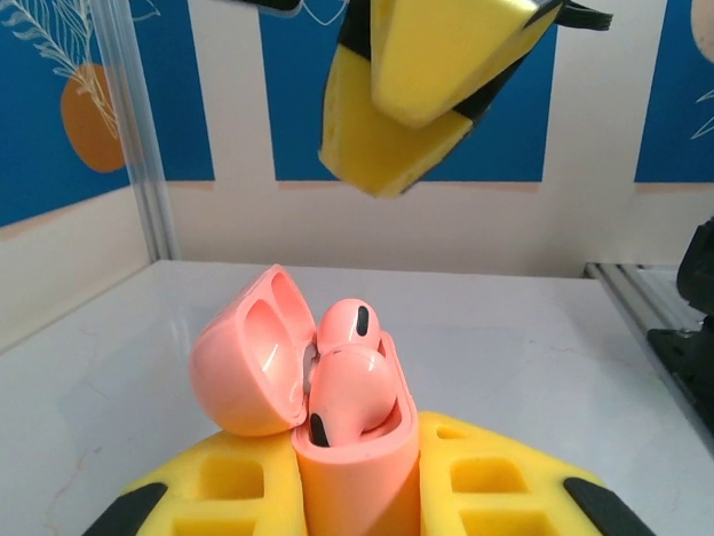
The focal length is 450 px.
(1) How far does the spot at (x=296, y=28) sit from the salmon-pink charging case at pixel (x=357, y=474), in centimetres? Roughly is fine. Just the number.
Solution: 71
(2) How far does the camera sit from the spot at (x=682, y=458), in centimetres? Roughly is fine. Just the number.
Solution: 33
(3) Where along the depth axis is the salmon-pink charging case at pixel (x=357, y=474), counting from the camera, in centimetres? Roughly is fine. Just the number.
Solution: 6
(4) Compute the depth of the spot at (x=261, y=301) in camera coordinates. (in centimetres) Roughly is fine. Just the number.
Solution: 8
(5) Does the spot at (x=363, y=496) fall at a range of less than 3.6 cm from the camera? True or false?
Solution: false
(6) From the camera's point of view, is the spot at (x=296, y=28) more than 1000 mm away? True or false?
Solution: false
